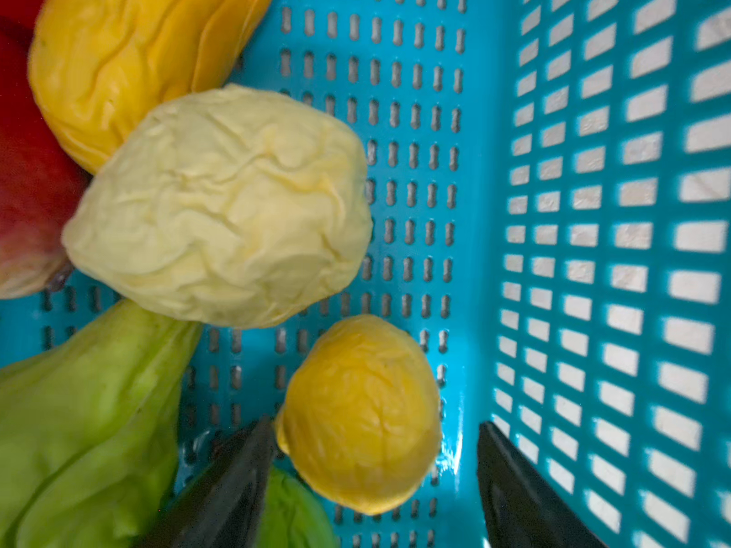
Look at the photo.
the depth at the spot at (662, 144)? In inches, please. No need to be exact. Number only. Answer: 3
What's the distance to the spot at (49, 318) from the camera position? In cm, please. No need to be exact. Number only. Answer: 13
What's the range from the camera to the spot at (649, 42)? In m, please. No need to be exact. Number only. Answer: 0.08
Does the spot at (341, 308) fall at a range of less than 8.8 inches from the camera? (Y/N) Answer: Y
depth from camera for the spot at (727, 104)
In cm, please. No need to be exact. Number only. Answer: 7
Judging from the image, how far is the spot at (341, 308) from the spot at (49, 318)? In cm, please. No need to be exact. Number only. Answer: 12
